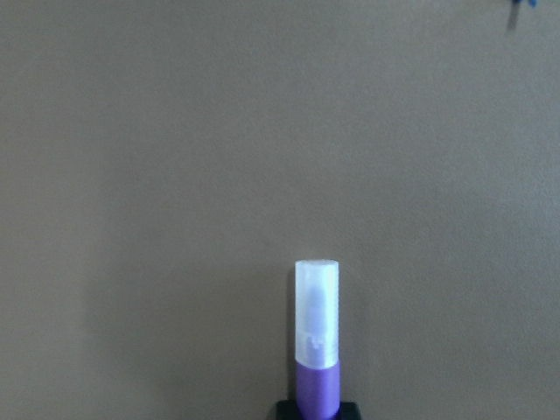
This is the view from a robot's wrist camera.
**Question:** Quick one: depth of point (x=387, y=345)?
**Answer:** 164 millimetres or so.

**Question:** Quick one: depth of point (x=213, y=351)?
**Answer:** 164 millimetres or so.

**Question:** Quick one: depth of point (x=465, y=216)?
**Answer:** 164 millimetres or so.

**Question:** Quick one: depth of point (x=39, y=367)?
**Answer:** 165 millimetres or so.

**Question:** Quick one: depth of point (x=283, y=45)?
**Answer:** 165 millimetres or so.

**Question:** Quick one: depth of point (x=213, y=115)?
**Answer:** 165 millimetres or so.

